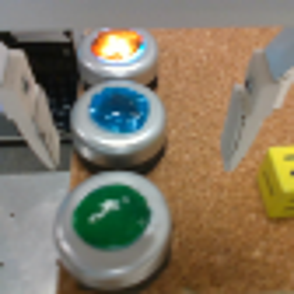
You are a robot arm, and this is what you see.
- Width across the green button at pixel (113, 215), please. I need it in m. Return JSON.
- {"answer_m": 0.034}
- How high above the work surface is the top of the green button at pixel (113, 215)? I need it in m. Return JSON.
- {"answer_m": 0.048}
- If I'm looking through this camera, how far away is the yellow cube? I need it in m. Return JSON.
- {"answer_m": 0.236}
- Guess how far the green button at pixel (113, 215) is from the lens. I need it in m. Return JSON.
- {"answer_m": 0.200}
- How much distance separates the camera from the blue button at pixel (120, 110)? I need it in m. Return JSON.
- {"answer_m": 0.252}
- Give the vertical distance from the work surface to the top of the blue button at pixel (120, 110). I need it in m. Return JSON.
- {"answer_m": 0.045}
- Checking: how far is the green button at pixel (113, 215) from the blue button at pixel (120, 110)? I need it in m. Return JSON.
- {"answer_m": 0.081}
